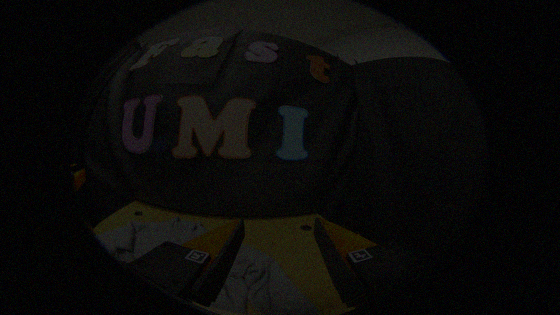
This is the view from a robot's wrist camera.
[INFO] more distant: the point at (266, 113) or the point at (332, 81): The point at (332, 81).
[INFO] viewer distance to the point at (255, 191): 639 mm.
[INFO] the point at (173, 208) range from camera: 544 mm.
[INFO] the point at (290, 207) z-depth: 697 mm.
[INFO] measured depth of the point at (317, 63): 755 mm.
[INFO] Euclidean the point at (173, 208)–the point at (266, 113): 758 mm.
